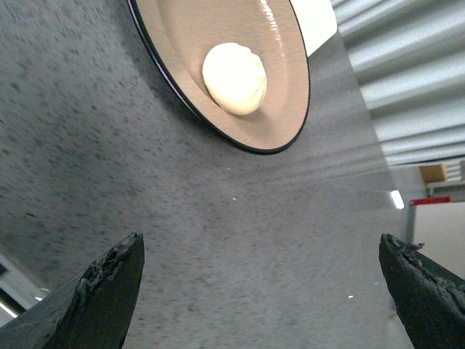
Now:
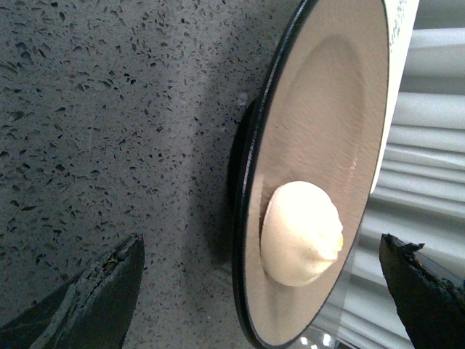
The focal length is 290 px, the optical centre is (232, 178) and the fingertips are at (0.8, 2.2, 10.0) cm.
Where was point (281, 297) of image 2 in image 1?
[257, 126]
